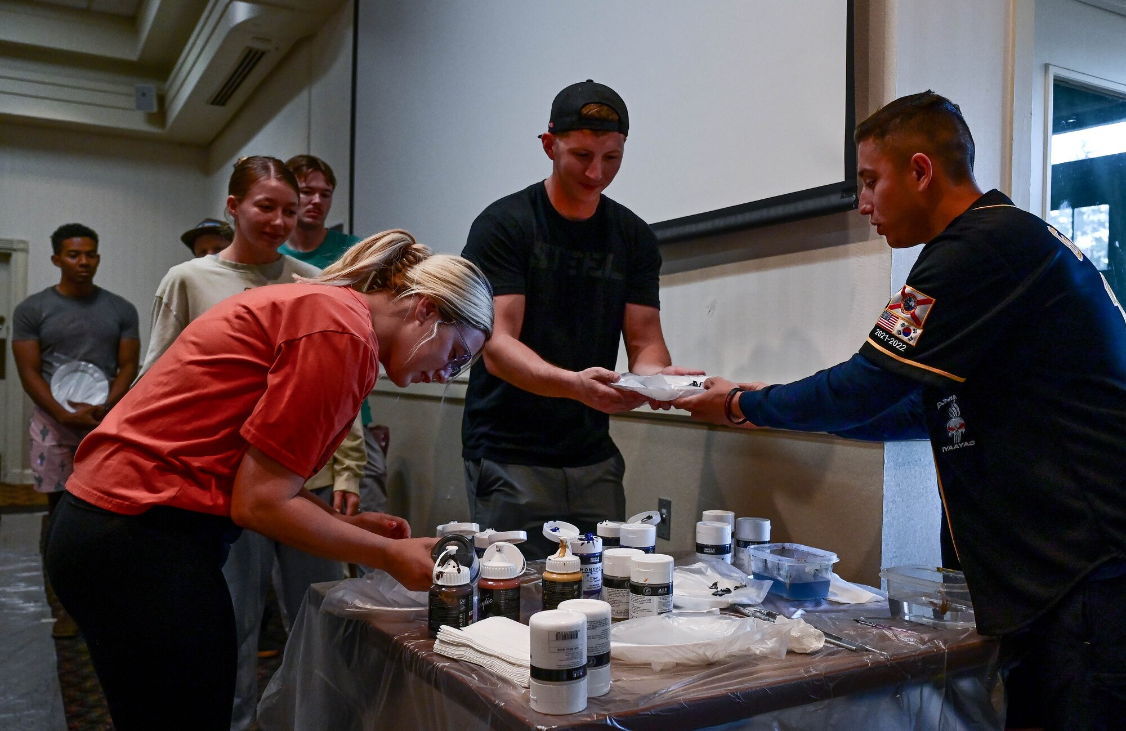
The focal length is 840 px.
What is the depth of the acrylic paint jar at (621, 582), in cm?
138.2
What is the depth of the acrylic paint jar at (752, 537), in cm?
171.7
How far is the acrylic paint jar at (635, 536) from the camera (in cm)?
150.7
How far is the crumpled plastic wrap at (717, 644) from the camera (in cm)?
120.9
